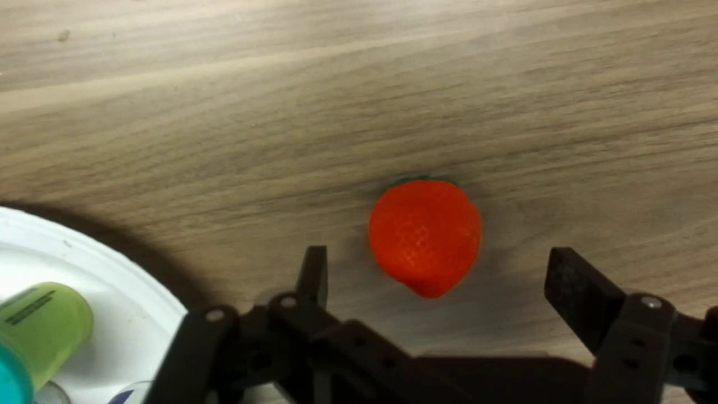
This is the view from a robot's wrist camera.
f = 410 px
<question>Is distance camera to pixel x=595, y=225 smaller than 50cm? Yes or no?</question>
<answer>yes</answer>
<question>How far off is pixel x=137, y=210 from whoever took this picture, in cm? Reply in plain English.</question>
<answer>It's roughly 19cm from the lens.</answer>
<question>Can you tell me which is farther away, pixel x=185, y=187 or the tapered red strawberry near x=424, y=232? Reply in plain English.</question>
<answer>Pixel x=185, y=187, it's more distant.</answer>
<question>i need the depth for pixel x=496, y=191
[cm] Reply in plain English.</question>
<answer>Roughly 19cm.</answer>
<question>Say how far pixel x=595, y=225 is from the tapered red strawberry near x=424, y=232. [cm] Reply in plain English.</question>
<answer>approx 9cm</answer>
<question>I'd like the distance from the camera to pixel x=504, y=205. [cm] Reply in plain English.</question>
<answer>19cm from the camera.</answer>
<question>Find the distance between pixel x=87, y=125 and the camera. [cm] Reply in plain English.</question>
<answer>That's 18cm.</answer>
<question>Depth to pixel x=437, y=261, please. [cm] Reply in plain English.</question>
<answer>About 15cm.</answer>
